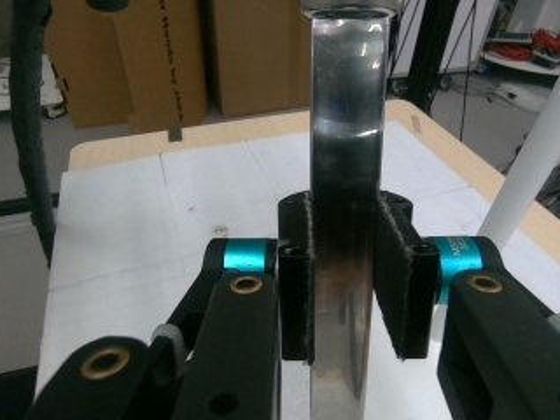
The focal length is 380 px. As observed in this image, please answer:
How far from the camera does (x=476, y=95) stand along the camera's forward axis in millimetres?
2419

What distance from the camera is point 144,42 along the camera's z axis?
1.38 metres

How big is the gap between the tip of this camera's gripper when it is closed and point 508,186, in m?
0.16

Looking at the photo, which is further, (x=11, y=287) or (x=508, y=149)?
(x=508, y=149)

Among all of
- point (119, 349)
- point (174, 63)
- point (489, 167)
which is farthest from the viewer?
point (174, 63)

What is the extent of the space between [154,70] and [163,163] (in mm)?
1093

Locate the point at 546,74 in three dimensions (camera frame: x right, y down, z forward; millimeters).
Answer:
(1901, -968, 2581)

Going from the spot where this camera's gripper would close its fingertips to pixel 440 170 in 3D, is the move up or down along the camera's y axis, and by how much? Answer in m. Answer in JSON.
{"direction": "up", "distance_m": 0.063}

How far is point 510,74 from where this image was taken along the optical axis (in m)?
2.70

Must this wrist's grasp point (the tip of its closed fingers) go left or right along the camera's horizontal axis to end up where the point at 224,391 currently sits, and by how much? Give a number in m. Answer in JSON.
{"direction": "left", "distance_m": 0.022}

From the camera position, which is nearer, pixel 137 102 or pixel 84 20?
pixel 137 102

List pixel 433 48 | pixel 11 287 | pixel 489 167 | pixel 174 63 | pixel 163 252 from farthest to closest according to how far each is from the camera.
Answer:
pixel 174 63 > pixel 433 48 > pixel 11 287 > pixel 489 167 > pixel 163 252

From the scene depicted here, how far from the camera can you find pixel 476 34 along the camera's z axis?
2.29 meters

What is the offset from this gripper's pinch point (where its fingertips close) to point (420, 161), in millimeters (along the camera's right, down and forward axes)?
(191, -77, 435)

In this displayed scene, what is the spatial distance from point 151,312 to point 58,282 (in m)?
0.10

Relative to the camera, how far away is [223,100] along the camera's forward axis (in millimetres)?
1872

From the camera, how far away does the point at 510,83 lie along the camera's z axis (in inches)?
101.02

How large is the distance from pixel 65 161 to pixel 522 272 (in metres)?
1.75

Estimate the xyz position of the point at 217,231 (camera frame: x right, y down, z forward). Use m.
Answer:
(-0.069, 0.024, 0.429)

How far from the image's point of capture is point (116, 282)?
37.4 centimetres

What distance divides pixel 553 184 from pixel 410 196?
1479mm

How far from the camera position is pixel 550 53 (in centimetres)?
249.3

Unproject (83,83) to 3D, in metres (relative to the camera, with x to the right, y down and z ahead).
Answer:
(-0.866, -0.560, 1.723)

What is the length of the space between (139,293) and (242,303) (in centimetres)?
33.2

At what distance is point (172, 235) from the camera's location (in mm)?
424

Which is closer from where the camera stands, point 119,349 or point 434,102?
point 119,349

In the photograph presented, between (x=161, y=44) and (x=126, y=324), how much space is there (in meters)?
1.38
